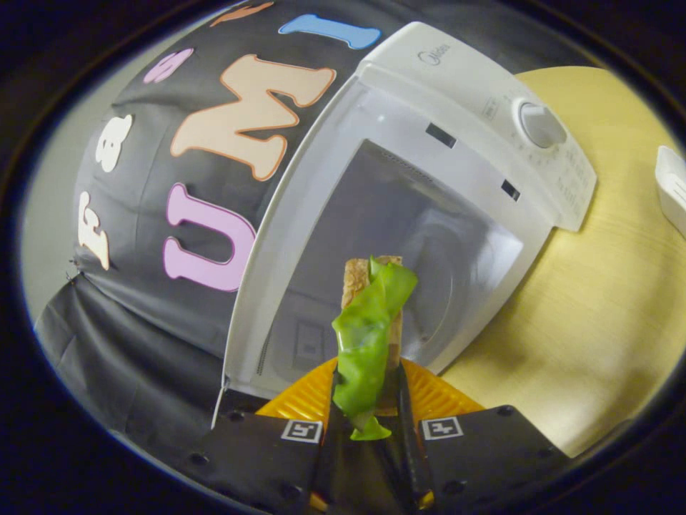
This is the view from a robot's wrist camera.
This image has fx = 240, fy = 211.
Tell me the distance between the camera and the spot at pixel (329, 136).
Approx. 4.8 in.
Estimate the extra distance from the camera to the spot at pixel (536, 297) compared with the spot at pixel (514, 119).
Approx. 3.0 in.
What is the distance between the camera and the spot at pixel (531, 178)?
Approx. 4.5 in.
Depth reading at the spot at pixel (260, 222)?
Approx. 19.9 in.
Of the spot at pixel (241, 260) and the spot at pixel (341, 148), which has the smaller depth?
The spot at pixel (341, 148).
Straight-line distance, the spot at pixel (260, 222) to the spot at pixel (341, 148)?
Approx. 16.8 in.
